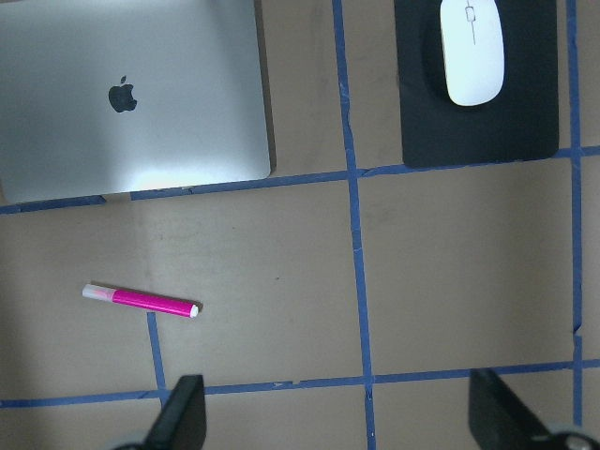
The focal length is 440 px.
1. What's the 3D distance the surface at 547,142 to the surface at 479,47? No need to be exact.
13 centimeters
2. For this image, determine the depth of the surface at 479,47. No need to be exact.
43 centimeters
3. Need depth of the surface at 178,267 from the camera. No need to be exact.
50 centimeters
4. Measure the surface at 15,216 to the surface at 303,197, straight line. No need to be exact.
34 centimeters
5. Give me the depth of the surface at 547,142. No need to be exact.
46 centimeters
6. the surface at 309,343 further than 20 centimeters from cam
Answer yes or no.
yes
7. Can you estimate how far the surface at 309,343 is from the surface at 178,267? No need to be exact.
18 centimeters
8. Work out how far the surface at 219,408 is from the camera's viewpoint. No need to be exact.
53 centimeters
